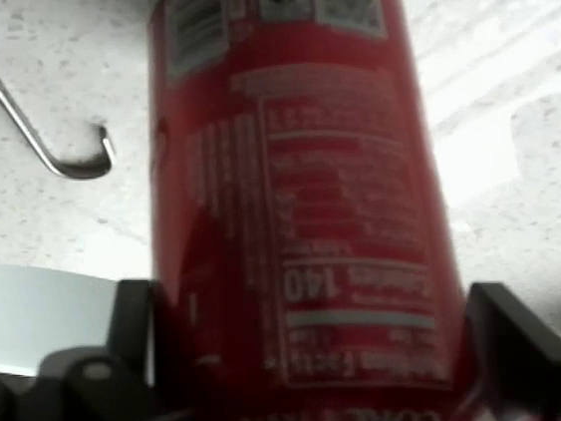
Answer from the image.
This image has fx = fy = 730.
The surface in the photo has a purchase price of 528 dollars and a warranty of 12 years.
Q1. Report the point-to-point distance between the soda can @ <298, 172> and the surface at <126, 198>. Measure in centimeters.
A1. 15 cm

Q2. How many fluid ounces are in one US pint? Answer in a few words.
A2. 16 fluid ounces

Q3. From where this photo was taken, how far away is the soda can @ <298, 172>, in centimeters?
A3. 14 cm

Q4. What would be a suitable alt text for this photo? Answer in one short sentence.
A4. An upside-down red drink can sits between dark gripper fingers above a speckled white surface.

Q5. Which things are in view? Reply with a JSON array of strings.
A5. ["red drink can", "curved metal hook", "pale grey object with a curved edge", "dark gripper fingers", "speckled white surface"]

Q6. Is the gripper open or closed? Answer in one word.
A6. Open

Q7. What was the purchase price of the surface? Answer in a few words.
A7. 528 dollars

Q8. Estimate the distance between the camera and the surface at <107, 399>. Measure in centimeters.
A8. 11 cm

